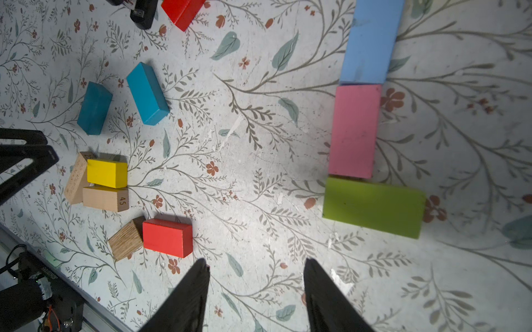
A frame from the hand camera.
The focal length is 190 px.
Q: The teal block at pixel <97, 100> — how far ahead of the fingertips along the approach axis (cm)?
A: 18.4 centimetres
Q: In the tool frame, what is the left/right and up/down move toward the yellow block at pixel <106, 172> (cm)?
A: Left: 19.5 centimetres and down: 2.8 centimetres
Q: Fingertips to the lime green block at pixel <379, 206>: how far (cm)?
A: 9.2 centimetres
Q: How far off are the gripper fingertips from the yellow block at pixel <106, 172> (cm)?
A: 24.4 centimetres
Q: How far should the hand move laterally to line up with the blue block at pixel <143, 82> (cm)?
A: Left: 13.0 centimetres
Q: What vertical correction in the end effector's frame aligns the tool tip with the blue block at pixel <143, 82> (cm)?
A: Up: 7.0 centimetres
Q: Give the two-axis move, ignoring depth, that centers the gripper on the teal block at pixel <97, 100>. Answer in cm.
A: Left: 21.0 centimetres and up: 4.7 centimetres
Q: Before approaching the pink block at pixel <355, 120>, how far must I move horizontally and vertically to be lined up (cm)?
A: Right: 6.8 centimetres and up: 5.4 centimetres
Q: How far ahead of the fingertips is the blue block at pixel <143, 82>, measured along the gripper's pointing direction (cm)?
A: 16.0 centimetres
